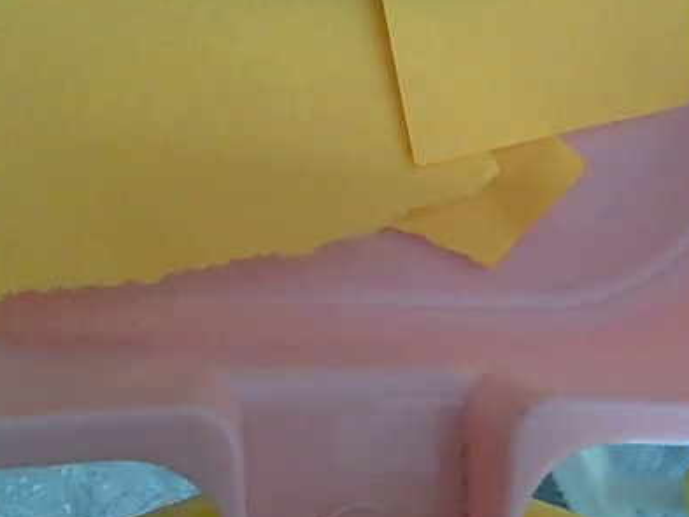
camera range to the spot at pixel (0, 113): 8.1 cm.
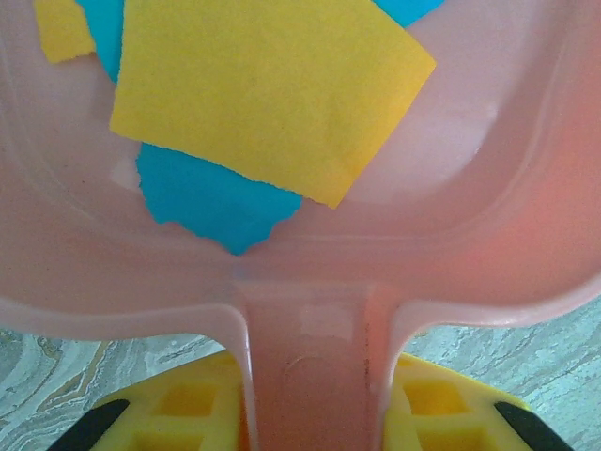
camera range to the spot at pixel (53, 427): 12.2 cm.
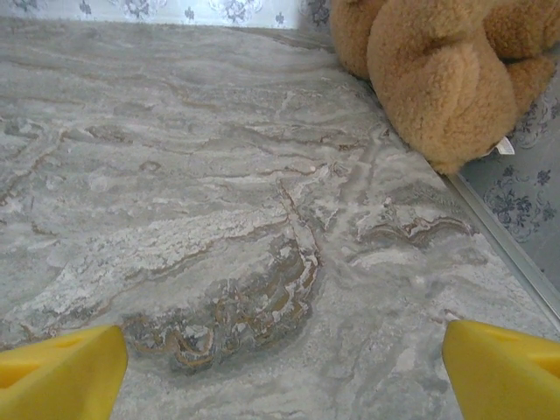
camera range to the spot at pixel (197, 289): 19.2 cm.
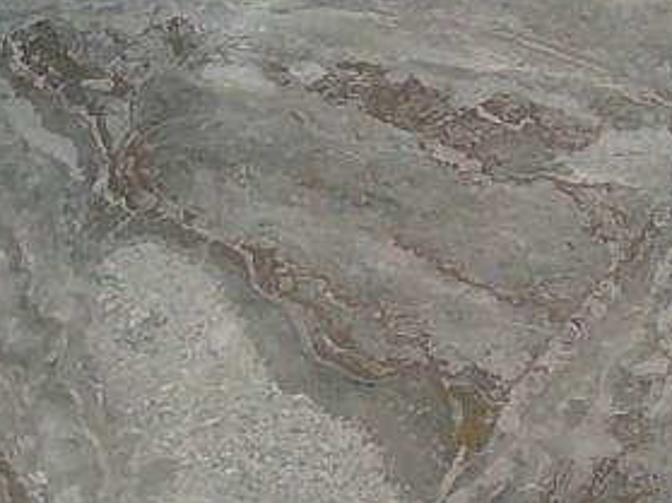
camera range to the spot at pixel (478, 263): 33.2 cm.
